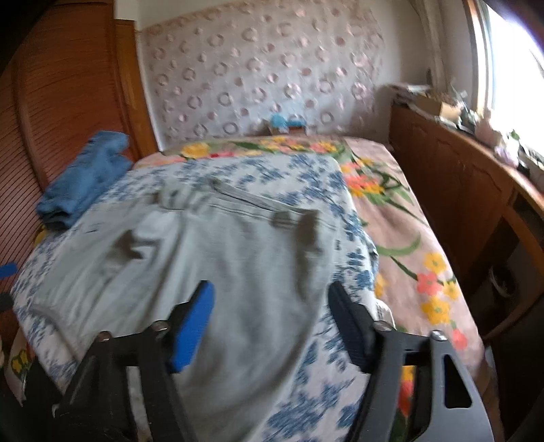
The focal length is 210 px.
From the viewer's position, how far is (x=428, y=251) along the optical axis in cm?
39.2

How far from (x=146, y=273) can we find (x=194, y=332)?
8.1cm

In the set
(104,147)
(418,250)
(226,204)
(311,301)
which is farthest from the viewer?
(418,250)

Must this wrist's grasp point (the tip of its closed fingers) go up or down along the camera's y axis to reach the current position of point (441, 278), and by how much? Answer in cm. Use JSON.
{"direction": "down", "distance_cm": 5.6}

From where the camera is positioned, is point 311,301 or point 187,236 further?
point 187,236

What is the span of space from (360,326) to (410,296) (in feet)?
1.19

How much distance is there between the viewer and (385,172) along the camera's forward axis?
2.166 feet

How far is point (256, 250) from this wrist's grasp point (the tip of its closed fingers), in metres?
0.04

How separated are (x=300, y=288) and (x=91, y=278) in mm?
177

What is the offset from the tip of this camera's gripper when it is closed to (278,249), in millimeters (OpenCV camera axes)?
(7, -27, 27)

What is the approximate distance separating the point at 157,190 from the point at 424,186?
1.61 m

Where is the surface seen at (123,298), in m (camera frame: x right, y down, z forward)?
(-0.105, 0.045, 0.124)

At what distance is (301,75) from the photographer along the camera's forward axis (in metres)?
1.44

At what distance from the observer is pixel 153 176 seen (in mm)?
286

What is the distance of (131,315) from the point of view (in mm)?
114

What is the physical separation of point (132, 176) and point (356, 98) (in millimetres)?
1877

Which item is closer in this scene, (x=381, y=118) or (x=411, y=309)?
(x=411, y=309)

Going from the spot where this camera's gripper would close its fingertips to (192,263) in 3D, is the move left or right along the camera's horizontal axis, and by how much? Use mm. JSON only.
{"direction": "left", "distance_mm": 55}

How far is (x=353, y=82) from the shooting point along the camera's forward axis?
137.5 cm

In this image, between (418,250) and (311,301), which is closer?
(311,301)

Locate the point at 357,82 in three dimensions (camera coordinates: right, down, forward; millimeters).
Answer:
(762, -1308, 1366)

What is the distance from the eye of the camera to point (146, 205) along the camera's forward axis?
0.720ft

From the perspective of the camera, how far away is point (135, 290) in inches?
5.07

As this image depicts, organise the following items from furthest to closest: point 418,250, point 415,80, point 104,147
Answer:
1. point 415,80
2. point 418,250
3. point 104,147

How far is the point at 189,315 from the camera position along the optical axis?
0.09 meters

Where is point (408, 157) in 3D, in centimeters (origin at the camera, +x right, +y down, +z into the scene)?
(113.1, -63.0, 136.9)

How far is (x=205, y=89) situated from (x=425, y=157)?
1937 mm
